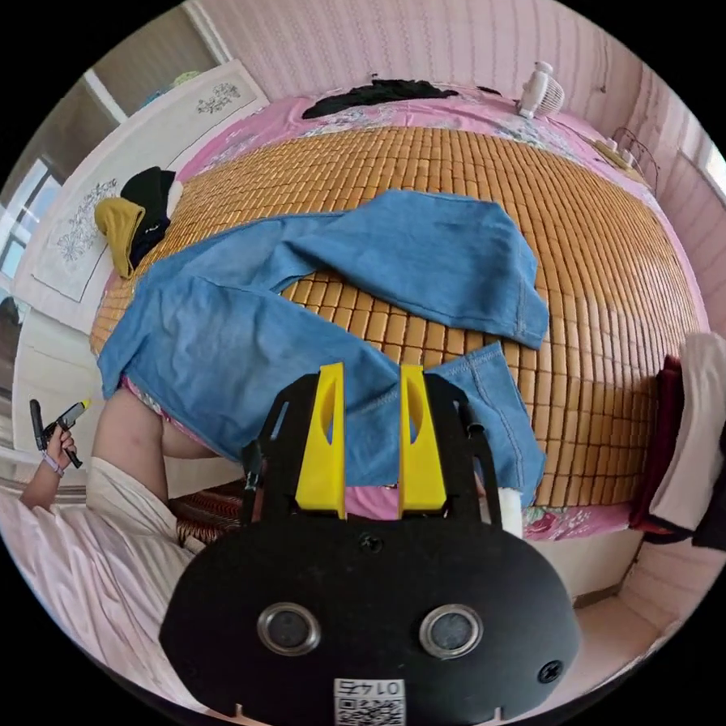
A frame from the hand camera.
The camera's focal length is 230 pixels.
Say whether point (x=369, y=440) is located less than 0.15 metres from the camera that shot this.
No
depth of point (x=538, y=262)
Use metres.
0.268
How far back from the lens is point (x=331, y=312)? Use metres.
0.307
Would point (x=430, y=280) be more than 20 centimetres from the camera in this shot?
Yes
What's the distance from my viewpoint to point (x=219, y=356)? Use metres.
0.312
